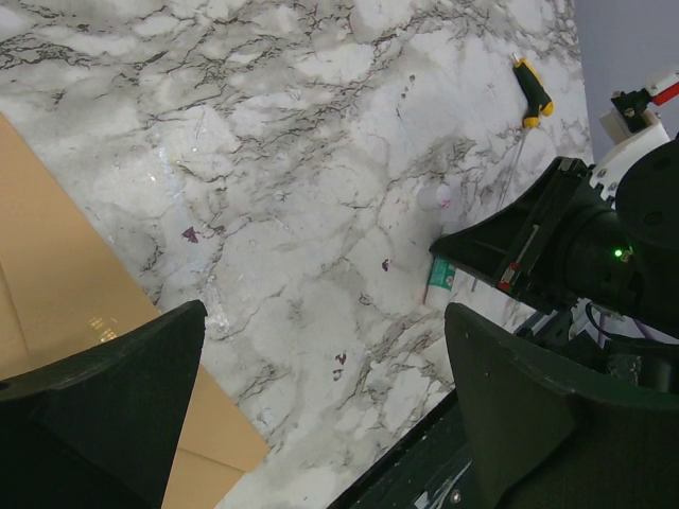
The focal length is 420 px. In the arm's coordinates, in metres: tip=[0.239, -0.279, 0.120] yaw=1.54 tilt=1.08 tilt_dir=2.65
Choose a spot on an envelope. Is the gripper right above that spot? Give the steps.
Envelope: pixel (69, 297)
Spot straight below the gripper: (206, 298)
Offset right in the picture ≈ -0.066 m
Offset up in the picture ≈ 0.003 m
Picture right, in the arm's axes = (cos(yaw), sin(yaw)) = (cos(1.54), sin(1.54)) = (0.031, 1.000)
Picture up, in the arm's axes = (-sin(yaw), cos(yaw)) = (-1.000, 0.031)
Move = offset right × picture right + offset up × picture up = -0.066 × (0.031, 1.000) + 0.003 × (-1.000, 0.031) = (-0.005, -0.066) m
Target = tip + move = (0.239, -0.279) + (-0.005, -0.066) = (0.234, -0.345) m
Distance to move = √((-0.005)² + (-0.066)²) = 0.066 m
Lined up (within 0.02 m)? 0.066 ≥ 0.02, so no
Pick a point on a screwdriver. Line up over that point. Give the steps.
Screwdriver: pixel (541, 103)
Spot straight below the gripper: (206, 298)
Offset right in the picture ≈ 0.373 m
Offset up in the picture ≈ 0.206 m
Picture right, in the arm's axes = (cos(yaw), sin(yaw)) = (cos(1.54), sin(1.54)) = (0.031, 1.000)
Picture up, in the arm's axes = (-sin(yaw), cos(yaw)) = (-1.000, 0.031)
Move = offset right × picture right + offset up × picture up = 0.373 × (0.031, 1.000) + 0.206 × (-1.000, 0.031) = (-0.194, 0.379) m
Target = tip + move = (0.239, -0.279) + (-0.194, 0.379) = (0.045, 0.100) m
Distance to move = √((-0.194)² + 0.379²) = 0.426 m
Lined up before the move (within 0.02 m)? 0.426 ≥ 0.02, so no
